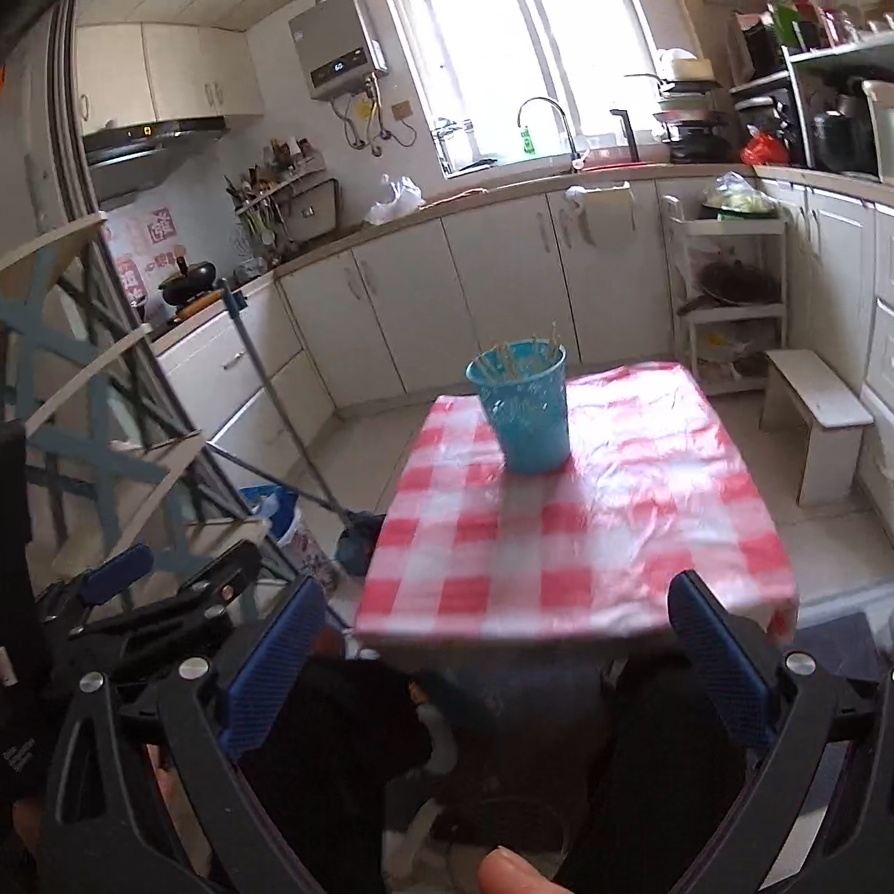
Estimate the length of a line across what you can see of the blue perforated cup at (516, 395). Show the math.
True size ~ 19.2 cm
Opposite edges: (514, 342), (521, 473)
Size in pixels = sqrt((521 - 514)**2 + (473 - 342)**2) = 131 px
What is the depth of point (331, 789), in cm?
25.5
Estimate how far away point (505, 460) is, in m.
0.619
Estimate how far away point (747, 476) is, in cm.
48.5
